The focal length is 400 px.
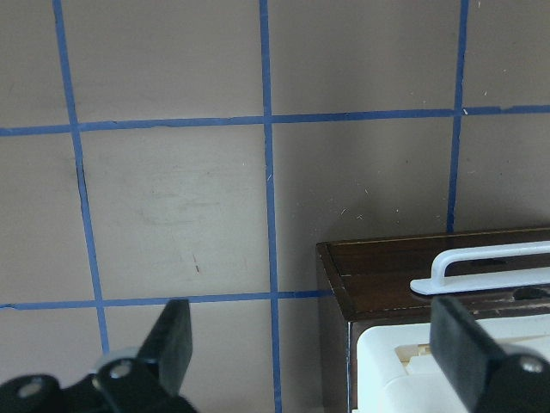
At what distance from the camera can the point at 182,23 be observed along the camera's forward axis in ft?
1.555

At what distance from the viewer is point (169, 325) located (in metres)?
0.123

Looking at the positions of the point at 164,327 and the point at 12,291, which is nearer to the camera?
the point at 164,327

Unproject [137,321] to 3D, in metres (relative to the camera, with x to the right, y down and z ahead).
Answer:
(-0.198, 0.159, 0.552)

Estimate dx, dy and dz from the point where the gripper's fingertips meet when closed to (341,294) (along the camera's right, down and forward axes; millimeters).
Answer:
(45, 45, 218)

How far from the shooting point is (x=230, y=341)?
1.847 feet

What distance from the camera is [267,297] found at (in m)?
0.550

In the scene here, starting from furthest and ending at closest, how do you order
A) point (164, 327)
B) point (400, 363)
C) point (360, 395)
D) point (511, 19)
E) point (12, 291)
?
point (12, 291) → point (511, 19) → point (360, 395) → point (400, 363) → point (164, 327)

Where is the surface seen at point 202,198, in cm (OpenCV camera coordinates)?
(-10.2, -0.9, 51.9)

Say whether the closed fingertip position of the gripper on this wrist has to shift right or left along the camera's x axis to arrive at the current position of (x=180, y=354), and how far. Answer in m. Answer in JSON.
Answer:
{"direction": "left", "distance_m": 0.044}

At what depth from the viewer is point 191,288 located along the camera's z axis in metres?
0.545

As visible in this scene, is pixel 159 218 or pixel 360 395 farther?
pixel 159 218

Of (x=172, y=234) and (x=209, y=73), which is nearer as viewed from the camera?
(x=209, y=73)

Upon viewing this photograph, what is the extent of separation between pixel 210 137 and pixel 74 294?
0.931 feet

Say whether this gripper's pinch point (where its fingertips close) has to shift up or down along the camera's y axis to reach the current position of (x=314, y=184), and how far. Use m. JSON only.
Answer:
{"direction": "up", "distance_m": 0.066}

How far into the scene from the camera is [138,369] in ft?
0.326

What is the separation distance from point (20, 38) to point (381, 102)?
44.0 centimetres

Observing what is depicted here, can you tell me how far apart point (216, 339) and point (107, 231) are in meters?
0.209

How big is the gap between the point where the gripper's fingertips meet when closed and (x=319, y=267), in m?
0.345

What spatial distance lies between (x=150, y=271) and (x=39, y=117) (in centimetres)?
23.6

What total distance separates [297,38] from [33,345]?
542 millimetres

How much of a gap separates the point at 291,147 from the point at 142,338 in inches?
13.17

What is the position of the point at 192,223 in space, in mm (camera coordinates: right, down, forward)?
(-117, 23, 525)

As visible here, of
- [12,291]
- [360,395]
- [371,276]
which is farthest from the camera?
[12,291]

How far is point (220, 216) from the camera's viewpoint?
525 millimetres

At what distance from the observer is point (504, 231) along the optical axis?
0.526 m

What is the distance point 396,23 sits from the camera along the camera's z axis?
48.1 centimetres
